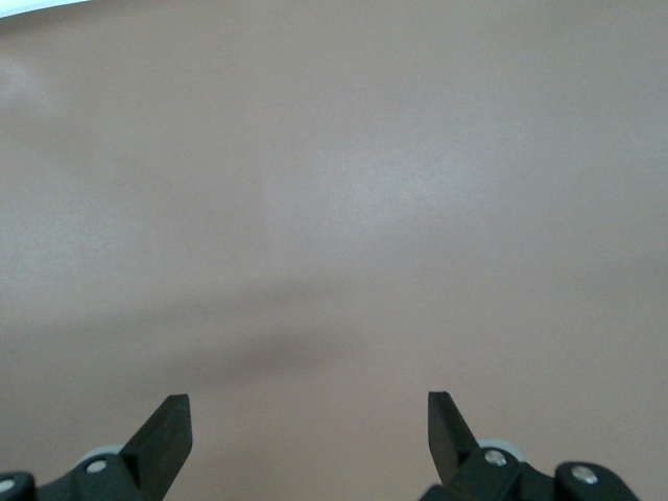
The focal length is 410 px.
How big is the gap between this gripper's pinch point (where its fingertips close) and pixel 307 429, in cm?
47.6

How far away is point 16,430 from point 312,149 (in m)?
0.593

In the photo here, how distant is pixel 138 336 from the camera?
581mm

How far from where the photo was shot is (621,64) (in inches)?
22.11

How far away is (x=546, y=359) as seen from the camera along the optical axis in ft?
1.942

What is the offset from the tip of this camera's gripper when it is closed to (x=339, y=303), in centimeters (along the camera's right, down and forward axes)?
(1.5, 1.4, 41.9)

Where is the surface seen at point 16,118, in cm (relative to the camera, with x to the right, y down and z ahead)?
(-44.8, -18.7, 56.0)

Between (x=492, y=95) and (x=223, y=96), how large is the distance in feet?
1.234

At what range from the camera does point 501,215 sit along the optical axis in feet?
1.890

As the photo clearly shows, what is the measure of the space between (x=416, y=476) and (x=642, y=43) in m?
0.699

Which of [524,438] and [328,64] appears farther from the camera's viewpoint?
[524,438]

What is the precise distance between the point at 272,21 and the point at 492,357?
22.49 inches

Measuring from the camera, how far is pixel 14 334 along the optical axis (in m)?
0.578

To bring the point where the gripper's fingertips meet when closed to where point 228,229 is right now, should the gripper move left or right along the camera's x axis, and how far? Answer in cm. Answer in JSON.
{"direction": "left", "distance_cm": 14.4}

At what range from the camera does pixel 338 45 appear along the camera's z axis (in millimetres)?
558

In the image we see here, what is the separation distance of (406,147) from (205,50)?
1.022 feet

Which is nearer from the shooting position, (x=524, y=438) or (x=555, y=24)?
(x=555, y=24)

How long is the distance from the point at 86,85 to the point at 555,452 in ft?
2.840

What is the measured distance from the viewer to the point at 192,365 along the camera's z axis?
1.919 ft

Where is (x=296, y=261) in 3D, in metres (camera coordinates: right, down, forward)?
(-0.057, 0.013, 0.578)

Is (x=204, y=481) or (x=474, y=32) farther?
(x=204, y=481)

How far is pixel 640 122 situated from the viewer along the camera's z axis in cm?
56.8

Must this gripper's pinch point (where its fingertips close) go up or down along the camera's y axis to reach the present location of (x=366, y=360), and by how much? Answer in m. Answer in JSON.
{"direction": "down", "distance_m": 0.098}

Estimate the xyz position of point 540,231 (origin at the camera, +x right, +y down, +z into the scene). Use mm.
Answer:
(293, -30, 578)

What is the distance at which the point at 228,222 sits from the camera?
1.883ft
